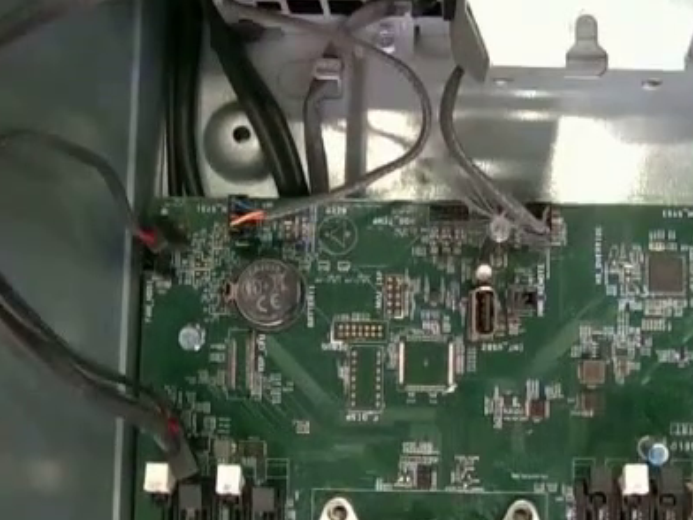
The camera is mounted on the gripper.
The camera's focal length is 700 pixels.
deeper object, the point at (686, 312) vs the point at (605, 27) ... the point at (686, 312)
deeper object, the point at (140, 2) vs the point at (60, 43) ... the point at (140, 2)
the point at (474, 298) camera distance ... 0.200 meters
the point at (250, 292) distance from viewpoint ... 0.214 meters
